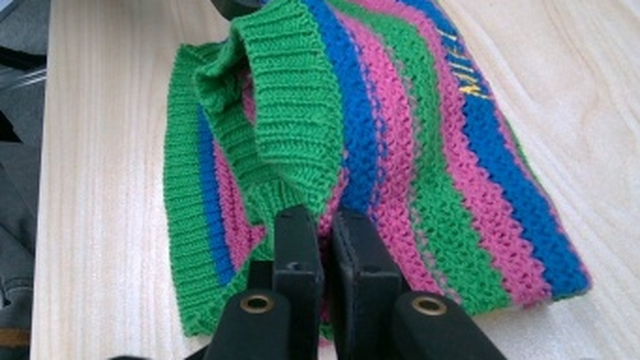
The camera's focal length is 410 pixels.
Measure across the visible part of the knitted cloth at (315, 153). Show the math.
True span ≈ 13.5 cm
Endpoints: (166, 165), (512, 138)
Span in the image = √((512 - 166)² + (165 - 138)²) = 347 px
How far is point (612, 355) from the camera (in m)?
0.127
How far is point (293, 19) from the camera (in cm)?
11.4
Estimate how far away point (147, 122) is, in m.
0.206
